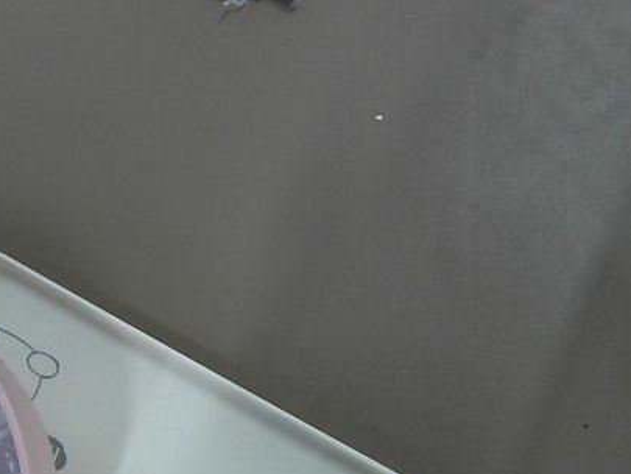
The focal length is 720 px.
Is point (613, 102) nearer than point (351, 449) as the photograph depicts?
No

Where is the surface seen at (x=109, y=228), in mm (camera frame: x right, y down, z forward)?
(-113, -5, 389)

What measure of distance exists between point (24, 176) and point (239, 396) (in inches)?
6.96

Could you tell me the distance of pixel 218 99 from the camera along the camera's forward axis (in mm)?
400

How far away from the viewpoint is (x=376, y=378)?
1.173ft

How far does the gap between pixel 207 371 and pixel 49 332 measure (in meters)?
0.092

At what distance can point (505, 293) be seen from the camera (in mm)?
362

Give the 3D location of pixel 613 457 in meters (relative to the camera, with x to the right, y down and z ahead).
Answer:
(0.137, 0.102, 0.341)

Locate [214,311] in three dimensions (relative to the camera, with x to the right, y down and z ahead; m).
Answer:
(-0.053, 0.039, 0.373)

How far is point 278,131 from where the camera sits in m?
0.393

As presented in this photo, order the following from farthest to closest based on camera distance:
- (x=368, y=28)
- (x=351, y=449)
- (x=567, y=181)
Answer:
(x=368, y=28) > (x=567, y=181) > (x=351, y=449)

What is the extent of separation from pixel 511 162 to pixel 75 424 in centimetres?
26.2

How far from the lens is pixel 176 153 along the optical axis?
0.395 metres

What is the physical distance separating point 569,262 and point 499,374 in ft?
0.213

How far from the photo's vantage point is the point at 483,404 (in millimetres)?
351

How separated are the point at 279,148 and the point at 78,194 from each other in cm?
11.5

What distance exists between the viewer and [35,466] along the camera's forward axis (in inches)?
10.82

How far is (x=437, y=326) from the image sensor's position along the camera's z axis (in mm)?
361

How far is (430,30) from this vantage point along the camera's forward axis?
1.306ft

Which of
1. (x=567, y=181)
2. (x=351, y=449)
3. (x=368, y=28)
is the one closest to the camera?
(x=351, y=449)

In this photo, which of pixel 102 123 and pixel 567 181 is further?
pixel 102 123

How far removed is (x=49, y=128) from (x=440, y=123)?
218 millimetres
